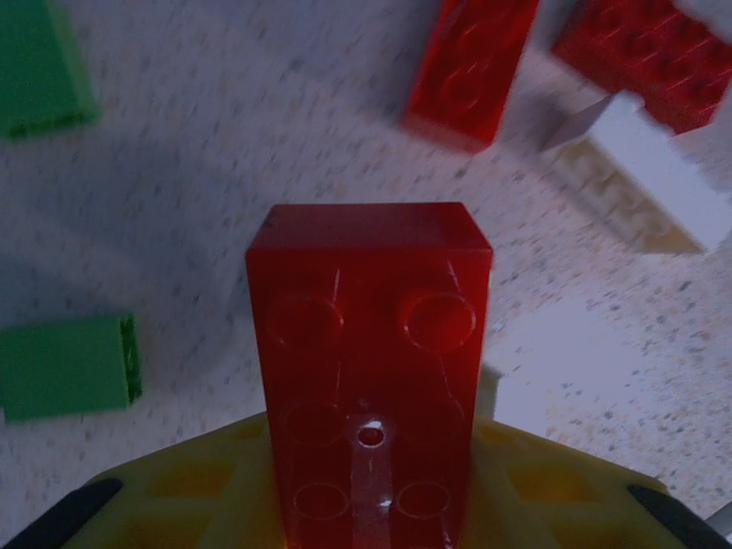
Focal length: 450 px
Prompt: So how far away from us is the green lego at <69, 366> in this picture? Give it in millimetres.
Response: 144mm

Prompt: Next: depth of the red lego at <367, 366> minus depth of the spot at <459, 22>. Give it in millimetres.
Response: -88mm

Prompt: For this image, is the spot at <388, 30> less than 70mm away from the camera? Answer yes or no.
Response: no

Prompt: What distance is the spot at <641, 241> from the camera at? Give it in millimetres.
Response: 180mm

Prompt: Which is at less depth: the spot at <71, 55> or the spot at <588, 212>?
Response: the spot at <71, 55>

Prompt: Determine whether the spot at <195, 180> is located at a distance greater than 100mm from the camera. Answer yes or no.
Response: yes

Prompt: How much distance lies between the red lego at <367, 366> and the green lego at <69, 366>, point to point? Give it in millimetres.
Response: 129mm

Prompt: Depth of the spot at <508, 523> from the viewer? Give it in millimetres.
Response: 56mm

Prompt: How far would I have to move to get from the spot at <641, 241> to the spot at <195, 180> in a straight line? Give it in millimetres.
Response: 177mm

